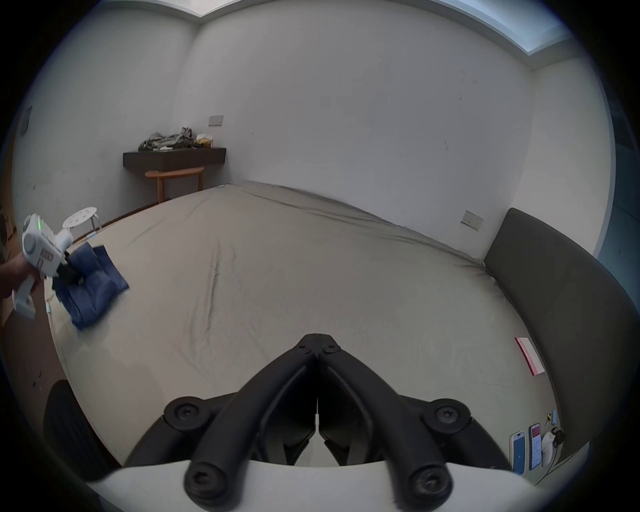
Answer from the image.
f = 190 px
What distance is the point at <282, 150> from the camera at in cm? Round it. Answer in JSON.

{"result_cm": 123}

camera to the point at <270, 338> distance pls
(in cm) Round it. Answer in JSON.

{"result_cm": 34}

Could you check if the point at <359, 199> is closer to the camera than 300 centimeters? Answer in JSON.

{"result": true}

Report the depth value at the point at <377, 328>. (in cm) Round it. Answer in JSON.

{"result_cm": 43}

